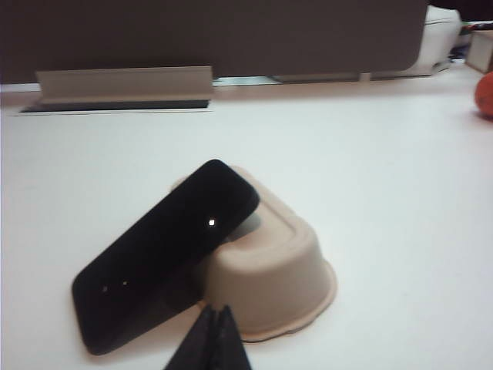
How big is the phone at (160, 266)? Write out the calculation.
True size ~ 16.1 cm
Edges: (82, 334), (252, 187)
Size in the image = sqrt((252 - 82)**2 + (334 - 187)**2) = 225 px
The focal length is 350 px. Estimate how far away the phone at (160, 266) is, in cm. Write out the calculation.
Distance = focal length * true size / size in the image = 350 * 16.1 / 225 = 25.0 cm
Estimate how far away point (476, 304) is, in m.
0.27
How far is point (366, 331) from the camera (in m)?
0.25
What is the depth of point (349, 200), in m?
0.39
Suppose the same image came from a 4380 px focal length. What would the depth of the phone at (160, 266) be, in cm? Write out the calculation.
Distance = focal length * true size / size in the image = 4380 * 16.1 / 225 = 313.4 cm
